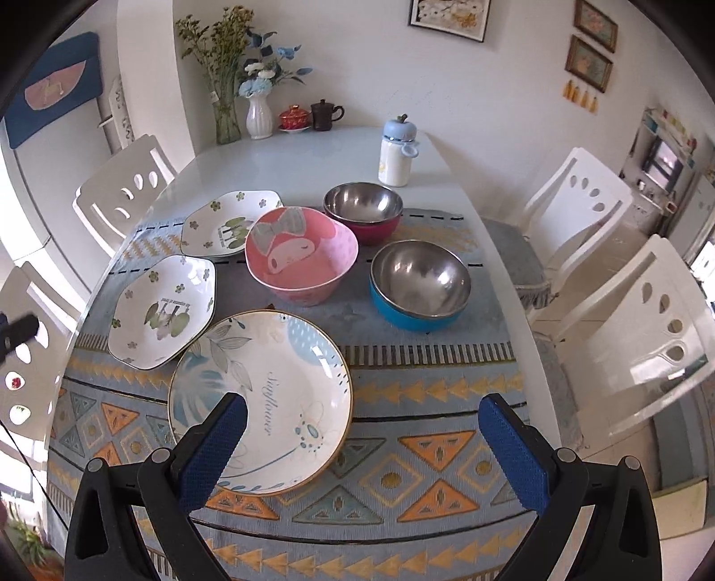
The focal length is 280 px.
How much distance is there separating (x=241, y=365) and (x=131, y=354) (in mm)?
168

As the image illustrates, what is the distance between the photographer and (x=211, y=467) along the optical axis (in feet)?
0.236

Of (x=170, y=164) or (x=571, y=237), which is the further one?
(x=571, y=237)

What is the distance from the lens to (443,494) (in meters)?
0.227

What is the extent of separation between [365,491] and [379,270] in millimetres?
241

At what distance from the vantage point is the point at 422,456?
0.826 ft

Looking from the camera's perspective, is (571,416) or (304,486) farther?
(571,416)

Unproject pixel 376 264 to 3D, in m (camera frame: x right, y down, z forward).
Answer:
(0.018, -0.061, 0.317)

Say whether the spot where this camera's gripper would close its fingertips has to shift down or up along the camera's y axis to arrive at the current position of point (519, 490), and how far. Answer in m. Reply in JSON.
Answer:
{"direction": "down", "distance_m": 0.020}

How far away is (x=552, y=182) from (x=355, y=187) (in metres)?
0.932

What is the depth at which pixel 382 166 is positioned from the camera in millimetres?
522

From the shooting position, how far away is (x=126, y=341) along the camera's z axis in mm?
282

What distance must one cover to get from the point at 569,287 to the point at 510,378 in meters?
1.234

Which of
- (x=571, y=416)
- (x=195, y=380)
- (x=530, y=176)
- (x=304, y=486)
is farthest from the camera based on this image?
(x=530, y=176)

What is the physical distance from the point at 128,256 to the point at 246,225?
277 millimetres

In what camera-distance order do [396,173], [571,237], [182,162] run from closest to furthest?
[396,173]
[182,162]
[571,237]

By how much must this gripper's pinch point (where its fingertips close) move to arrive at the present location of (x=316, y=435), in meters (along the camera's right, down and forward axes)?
(-0.045, 0.080, 0.121)

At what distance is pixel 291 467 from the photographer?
0.749 ft

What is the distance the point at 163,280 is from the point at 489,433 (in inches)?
17.84

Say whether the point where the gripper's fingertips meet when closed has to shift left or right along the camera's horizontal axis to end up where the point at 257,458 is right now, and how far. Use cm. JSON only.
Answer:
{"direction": "left", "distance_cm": 10.3}

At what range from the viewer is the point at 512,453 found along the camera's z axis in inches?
2.93

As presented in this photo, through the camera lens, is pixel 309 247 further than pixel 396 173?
No

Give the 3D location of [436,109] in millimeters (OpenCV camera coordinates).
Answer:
(271, -747, 757)

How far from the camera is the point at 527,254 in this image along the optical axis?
3.018ft

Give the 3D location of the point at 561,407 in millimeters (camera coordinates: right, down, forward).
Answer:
(559, 252, 588)

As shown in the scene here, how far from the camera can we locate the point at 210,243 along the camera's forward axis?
0.411 m

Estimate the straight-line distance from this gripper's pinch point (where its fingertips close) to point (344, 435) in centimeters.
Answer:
12.5
